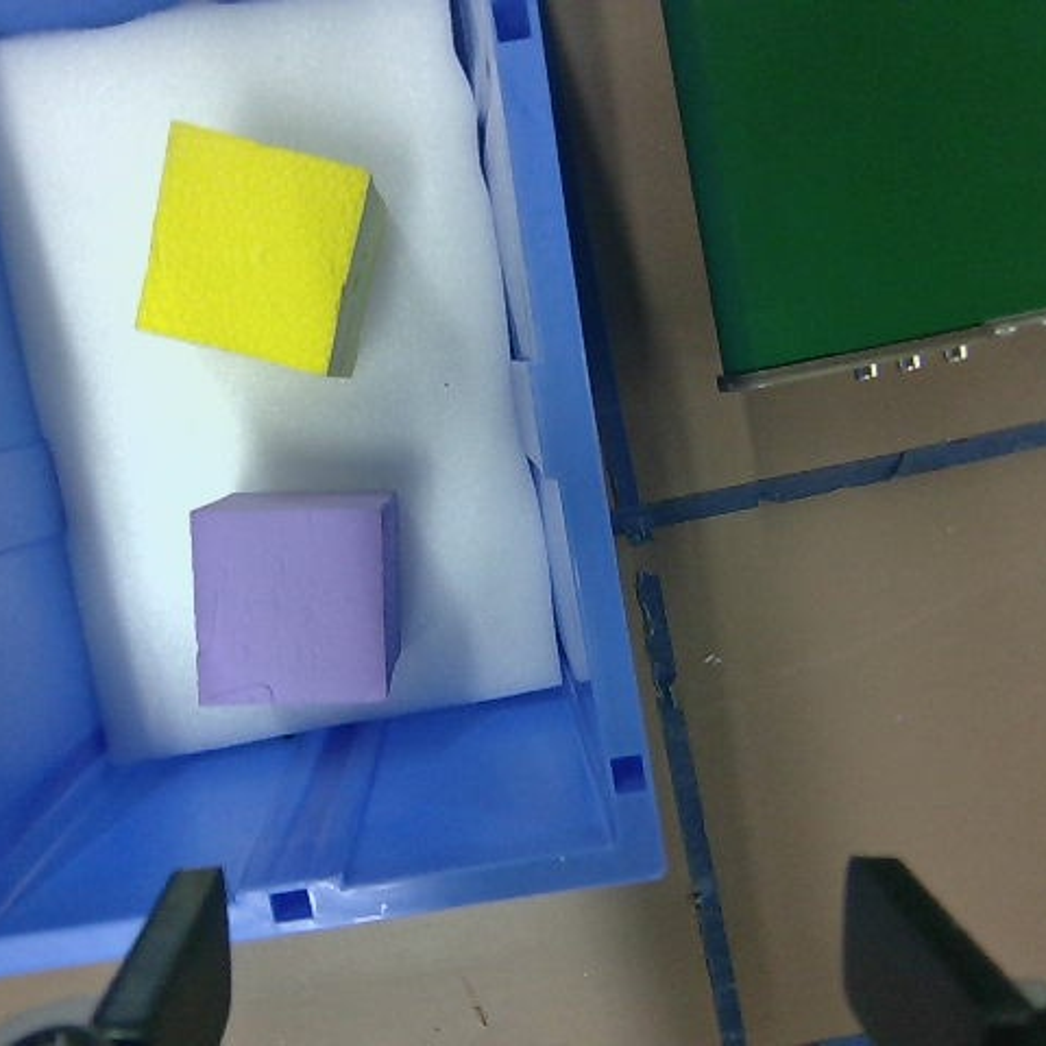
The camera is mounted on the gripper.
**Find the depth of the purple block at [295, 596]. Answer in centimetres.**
Close to 30.4 cm.

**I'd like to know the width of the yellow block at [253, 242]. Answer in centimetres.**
Maybe 5.9 cm.

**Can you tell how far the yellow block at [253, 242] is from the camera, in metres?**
0.296 m from the camera.

